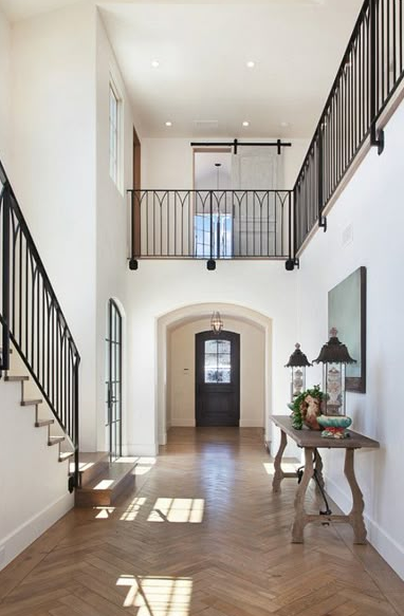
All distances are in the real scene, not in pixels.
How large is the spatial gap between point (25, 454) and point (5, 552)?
0.68 meters

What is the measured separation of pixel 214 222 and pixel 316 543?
25.7 feet

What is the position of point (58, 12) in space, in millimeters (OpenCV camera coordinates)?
(-1716, -3547, 7072)

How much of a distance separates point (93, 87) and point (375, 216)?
4233mm

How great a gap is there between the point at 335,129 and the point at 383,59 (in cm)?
167

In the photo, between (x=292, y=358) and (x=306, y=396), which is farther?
(x=292, y=358)

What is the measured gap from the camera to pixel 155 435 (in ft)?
29.5

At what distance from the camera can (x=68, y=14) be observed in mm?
7101

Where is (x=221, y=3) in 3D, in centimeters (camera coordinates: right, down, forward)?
(24, -372, 717)

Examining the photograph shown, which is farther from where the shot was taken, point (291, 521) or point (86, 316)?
point (86, 316)

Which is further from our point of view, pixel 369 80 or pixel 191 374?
pixel 191 374

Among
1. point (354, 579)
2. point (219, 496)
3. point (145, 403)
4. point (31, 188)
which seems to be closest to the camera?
point (354, 579)

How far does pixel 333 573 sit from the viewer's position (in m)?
3.53

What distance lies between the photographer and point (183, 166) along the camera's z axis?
35.9 ft

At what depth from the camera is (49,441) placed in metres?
4.63

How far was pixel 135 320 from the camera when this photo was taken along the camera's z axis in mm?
9141

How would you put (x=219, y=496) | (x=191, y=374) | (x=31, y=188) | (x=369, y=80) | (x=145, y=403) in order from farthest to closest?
(x=191, y=374)
(x=145, y=403)
(x=31, y=188)
(x=219, y=496)
(x=369, y=80)

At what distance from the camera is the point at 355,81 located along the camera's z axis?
497cm

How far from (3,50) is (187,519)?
18.3 feet

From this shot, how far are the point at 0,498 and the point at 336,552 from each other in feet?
7.50

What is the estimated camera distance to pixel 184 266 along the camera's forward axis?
9207 mm

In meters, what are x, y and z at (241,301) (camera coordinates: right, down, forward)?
(0.63, -0.10, 9.16)

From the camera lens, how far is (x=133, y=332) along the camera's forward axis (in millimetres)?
9112
